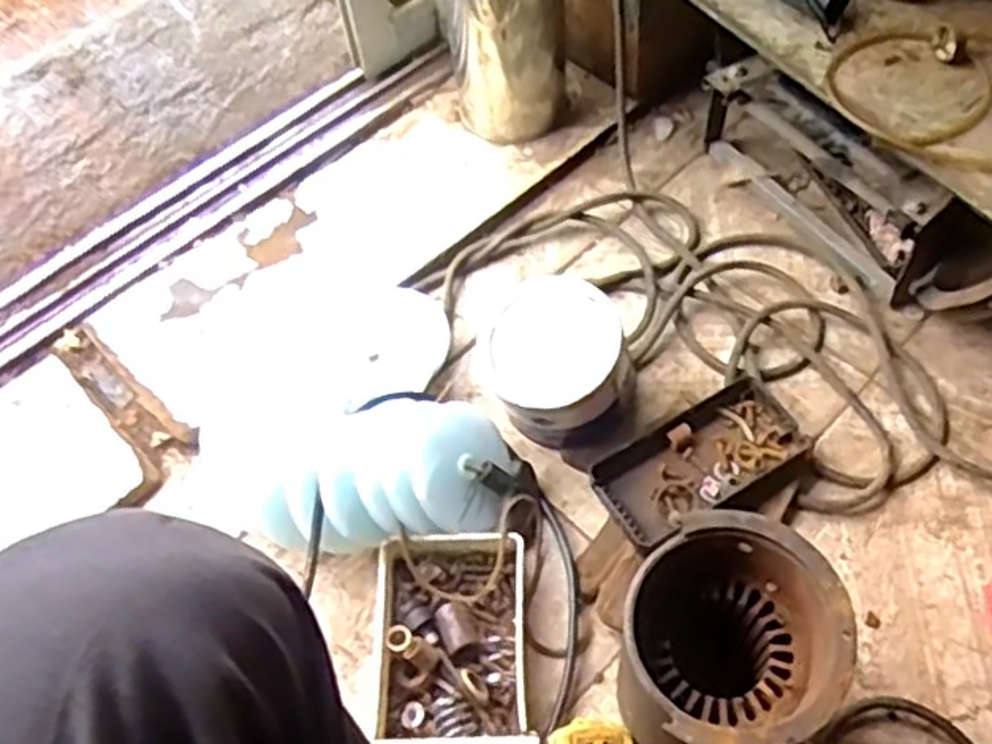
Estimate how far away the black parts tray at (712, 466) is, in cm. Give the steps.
Opposite edges: (615, 523), (791, 417)
True span ≈ 18.0 cm
Apparent span = √((791 - 615)² + (523 - 417)²) = 205 px
Focal length ≈ 930 px
Depth = focal length · true span / apparent span = 930 · 18.0 / 205 = 81.7 cm
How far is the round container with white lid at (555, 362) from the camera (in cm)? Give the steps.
Opposite edges: (554, 275), (554, 449)
True span ≈ 15.5 cm
Apparent span = 449 - 275 = 174 px
Depth = focal length · true span / apparent span = 930 · 15.5 / 174 = 82.8 cm
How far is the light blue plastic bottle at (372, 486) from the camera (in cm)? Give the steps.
Opposite edges: (255, 501), (517, 459)
True span ≈ 22.3 cm
Apparent span = √((517 - 255)² + (501 - 459)²) = 265 px
Depth = focal length · true span / apparent span = 930 · 22.3 / 265 = 78.3 cm
